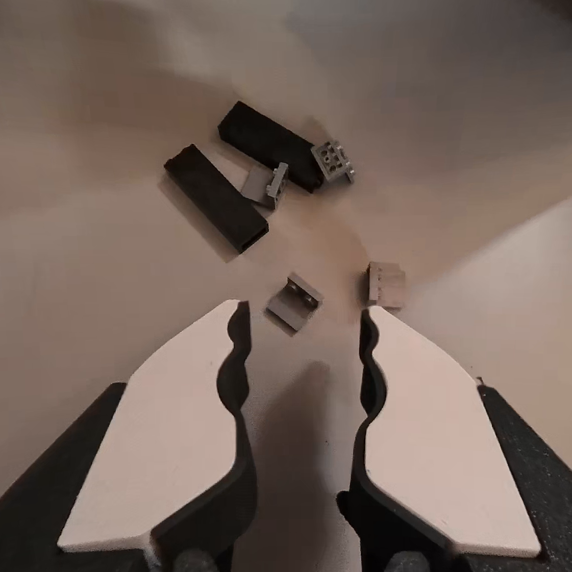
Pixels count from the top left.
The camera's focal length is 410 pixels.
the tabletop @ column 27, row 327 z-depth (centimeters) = 17
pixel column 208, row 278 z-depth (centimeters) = 17
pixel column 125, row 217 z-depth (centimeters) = 18
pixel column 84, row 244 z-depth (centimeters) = 18
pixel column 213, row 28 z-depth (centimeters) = 21
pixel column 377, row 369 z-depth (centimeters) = 9
